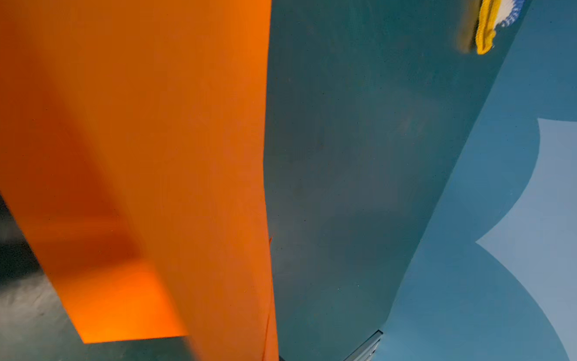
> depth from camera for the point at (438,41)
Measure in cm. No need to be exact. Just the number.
28
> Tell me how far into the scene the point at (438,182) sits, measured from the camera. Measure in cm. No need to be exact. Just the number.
51
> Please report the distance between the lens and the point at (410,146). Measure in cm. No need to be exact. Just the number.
32
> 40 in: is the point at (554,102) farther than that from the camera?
No.
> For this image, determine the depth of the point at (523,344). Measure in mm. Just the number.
526
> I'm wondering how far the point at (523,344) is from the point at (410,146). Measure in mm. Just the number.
440
